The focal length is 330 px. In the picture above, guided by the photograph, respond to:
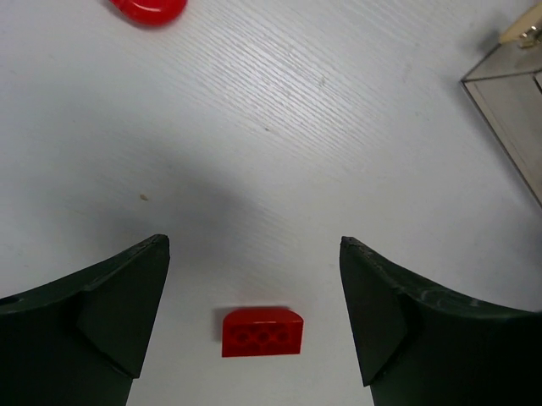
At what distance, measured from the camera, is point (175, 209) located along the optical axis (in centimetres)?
24.6

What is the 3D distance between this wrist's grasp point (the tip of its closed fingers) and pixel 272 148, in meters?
0.11

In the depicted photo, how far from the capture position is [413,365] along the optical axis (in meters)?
0.07

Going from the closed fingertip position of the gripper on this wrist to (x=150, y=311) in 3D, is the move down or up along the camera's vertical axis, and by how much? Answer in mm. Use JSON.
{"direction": "down", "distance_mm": 24}

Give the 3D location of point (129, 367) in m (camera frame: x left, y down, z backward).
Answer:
(0.044, 0.053, -0.108)

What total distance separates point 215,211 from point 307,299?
110 mm

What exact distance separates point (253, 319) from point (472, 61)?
0.26 m

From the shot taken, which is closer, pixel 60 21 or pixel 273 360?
pixel 60 21

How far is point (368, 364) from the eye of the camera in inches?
4.23

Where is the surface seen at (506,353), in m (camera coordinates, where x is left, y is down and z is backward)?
(-0.037, 0.023, -0.050)

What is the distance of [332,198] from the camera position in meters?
0.26

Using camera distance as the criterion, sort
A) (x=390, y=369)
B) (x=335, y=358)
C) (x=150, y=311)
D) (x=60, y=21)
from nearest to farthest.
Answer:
(x=390, y=369), (x=150, y=311), (x=60, y=21), (x=335, y=358)

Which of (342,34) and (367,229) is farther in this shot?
(367,229)

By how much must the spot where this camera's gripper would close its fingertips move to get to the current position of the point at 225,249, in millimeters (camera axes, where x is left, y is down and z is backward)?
(25, 17, -110)

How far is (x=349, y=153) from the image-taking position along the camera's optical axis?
25.5 cm

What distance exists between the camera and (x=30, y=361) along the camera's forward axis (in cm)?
6.4

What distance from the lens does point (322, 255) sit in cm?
27.4

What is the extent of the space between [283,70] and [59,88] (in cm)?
14.8

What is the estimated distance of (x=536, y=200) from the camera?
0.955 ft

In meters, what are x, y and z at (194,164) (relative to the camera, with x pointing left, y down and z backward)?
(0.051, -0.030, -0.240)

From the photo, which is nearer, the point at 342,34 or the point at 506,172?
the point at 342,34

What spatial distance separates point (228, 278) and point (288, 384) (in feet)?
0.40

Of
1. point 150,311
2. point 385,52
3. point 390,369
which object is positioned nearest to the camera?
point 390,369

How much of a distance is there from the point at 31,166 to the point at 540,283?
446 millimetres

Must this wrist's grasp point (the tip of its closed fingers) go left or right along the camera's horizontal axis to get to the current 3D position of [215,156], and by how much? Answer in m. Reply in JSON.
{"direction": "left", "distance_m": 0.030}

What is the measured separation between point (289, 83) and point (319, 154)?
56 mm

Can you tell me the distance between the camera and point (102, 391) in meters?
0.09
